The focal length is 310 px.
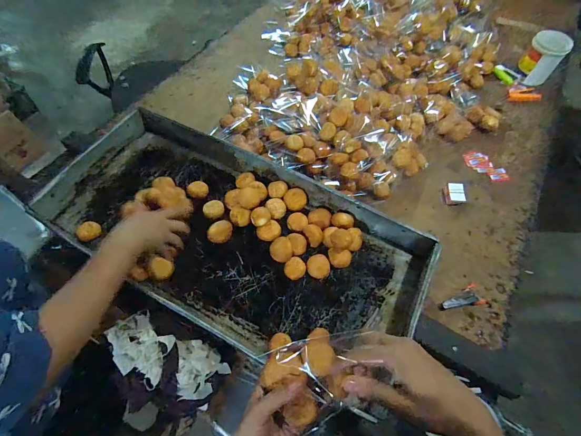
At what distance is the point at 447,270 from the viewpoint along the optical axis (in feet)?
2.403

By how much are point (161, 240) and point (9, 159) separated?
174.3cm

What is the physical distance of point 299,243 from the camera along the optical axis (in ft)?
2.189

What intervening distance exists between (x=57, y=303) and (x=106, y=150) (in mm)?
484

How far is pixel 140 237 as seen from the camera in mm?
595

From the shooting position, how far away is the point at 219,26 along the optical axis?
226.6 centimetres

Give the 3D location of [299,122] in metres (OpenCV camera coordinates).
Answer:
(0.025, -0.267, 0.865)

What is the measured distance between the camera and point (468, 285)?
27.09 inches

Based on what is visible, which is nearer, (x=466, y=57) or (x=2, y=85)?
(x=466, y=57)

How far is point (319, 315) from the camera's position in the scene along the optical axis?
2.057 feet

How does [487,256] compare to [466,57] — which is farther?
[466,57]

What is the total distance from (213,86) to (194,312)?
774 mm

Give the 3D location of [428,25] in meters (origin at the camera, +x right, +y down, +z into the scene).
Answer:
(0.466, -0.651, 1.043)

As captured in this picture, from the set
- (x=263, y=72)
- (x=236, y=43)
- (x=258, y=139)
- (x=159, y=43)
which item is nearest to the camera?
(x=258, y=139)

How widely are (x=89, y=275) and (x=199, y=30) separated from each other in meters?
2.346

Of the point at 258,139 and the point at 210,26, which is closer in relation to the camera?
the point at 258,139

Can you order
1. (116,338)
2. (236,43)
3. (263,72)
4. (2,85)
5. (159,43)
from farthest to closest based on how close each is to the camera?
(159,43) → (2,85) → (236,43) → (263,72) → (116,338)

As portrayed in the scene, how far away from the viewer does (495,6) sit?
1301 mm

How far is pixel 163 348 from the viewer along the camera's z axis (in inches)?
21.54

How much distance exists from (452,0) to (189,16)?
193.7 cm

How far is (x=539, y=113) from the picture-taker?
968 millimetres

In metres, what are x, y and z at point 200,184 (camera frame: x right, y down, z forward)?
(-0.220, -0.081, 0.750)

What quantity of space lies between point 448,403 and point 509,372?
46.5 cm
